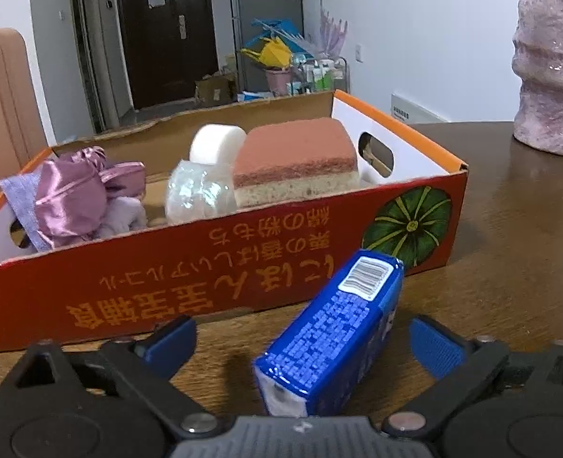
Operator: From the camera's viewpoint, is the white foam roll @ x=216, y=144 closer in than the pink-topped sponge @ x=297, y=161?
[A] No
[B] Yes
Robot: A
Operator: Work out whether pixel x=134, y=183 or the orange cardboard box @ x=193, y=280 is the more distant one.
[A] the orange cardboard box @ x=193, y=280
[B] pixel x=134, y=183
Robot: B
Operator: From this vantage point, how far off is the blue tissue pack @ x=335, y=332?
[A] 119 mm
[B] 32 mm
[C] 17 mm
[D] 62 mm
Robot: A
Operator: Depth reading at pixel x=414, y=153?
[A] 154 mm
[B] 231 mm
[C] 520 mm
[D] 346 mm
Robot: B
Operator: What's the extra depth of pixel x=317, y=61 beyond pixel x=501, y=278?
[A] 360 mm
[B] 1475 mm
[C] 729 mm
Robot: B
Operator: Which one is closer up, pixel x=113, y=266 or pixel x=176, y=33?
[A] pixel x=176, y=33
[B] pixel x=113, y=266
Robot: B
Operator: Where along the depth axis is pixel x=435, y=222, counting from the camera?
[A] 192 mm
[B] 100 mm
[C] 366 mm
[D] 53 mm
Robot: A
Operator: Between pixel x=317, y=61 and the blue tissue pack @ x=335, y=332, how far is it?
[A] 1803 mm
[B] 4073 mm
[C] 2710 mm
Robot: A
